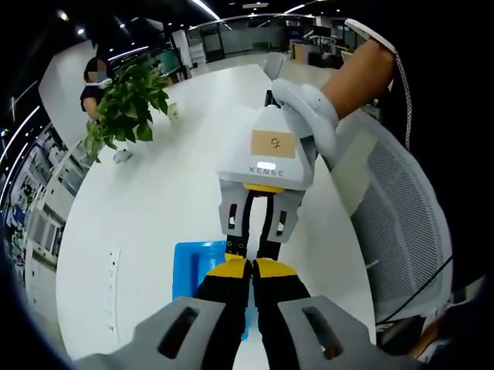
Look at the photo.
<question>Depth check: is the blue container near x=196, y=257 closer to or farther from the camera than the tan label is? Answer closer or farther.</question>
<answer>farther</answer>
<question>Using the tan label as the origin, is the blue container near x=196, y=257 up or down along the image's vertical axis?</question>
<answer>down</answer>
